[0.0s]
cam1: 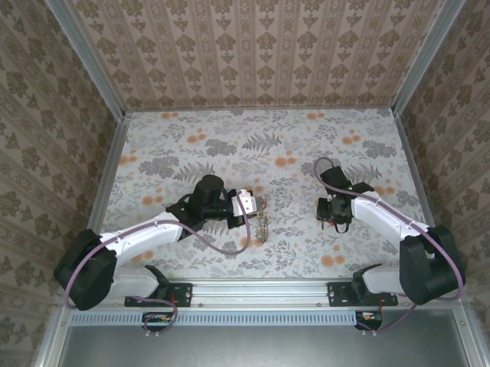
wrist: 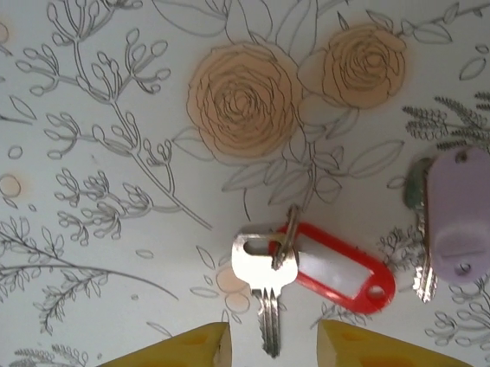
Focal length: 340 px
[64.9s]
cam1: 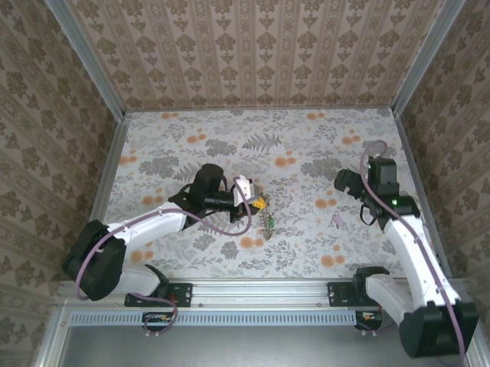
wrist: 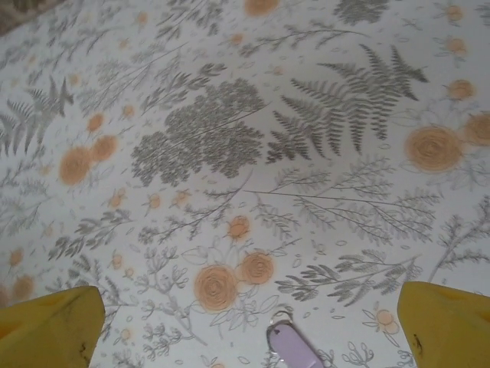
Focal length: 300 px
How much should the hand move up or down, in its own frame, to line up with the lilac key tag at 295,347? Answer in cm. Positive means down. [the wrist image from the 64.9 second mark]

+14.0

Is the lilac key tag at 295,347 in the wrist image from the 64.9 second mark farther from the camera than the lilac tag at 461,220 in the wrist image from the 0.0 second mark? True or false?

true

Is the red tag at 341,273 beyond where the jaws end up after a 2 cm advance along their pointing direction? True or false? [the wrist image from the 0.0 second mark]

true

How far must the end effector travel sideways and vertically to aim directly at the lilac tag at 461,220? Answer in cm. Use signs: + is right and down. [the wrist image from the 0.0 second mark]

[+6.4, -2.0]

